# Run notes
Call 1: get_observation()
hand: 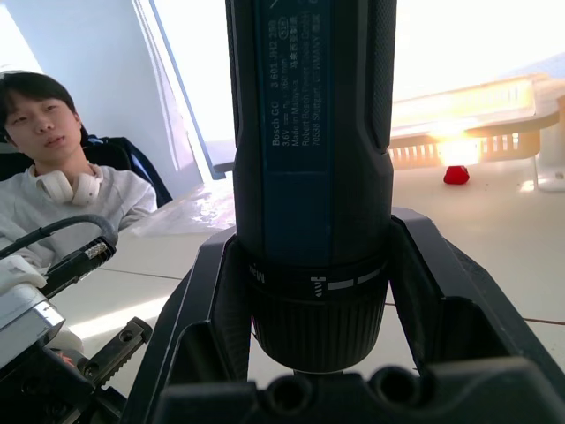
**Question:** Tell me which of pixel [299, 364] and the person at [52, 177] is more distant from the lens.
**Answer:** the person at [52, 177]

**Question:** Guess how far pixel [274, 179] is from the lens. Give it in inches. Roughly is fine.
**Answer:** 3 in

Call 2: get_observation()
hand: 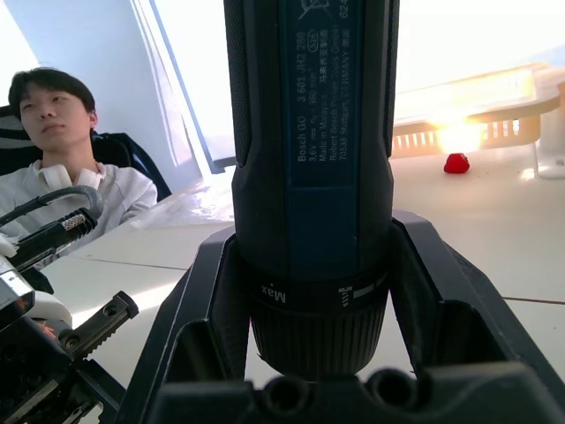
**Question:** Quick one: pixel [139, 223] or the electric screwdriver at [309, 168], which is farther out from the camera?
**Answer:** pixel [139, 223]

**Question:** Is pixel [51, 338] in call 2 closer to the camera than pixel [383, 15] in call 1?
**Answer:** no

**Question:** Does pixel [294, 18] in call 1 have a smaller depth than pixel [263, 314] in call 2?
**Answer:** yes

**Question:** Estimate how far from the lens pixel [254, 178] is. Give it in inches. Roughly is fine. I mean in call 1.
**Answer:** 3 in

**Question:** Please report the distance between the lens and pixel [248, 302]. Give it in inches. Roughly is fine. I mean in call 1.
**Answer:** 3 in

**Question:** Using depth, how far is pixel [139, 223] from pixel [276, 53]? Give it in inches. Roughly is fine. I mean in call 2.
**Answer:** 28 in

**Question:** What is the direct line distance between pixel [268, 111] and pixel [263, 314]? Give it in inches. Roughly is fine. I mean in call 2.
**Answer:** 2 in

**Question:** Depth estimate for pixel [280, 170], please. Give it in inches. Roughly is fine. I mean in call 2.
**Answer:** 3 in

